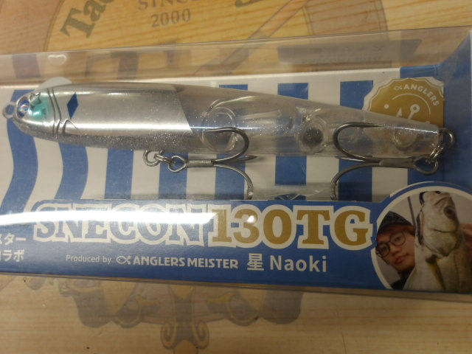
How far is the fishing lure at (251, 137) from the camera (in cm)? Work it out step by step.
Edge pixels: (2, 108), (435, 171)
True size: about 12.9 cm
Size in the image = sqrt((435 - 2)^2 + (171 - 108)^2) = 438 px
Focal length: about 370 px
Distance = focal length * true size / size in the image = 370 * 12.9 / 438 = 10.9 cm
